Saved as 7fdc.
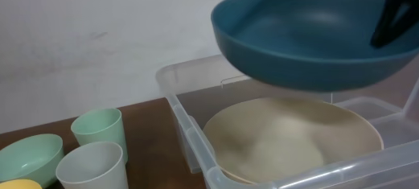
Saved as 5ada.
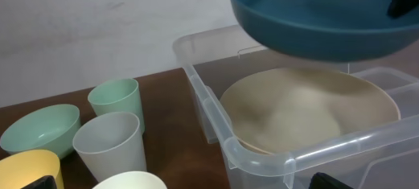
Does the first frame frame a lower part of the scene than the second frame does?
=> No.
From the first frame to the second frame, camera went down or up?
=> Down.
